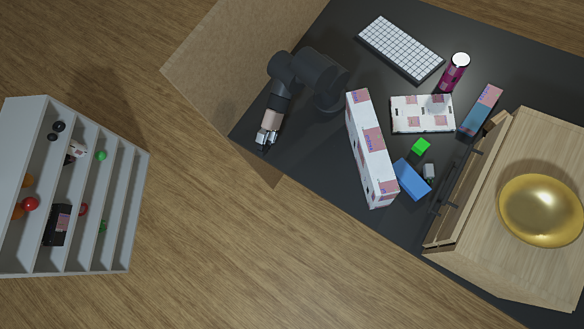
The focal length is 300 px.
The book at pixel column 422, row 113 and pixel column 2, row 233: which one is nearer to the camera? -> the book at pixel column 422, row 113
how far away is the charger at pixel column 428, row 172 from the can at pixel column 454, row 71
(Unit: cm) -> 30.6 cm
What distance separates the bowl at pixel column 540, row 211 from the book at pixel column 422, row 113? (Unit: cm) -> 45.5 cm
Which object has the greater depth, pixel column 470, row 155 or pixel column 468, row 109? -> pixel column 468, row 109
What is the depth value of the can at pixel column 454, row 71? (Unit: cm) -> 87.2 cm
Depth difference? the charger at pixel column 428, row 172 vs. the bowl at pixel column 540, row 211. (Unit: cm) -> 28.9 cm
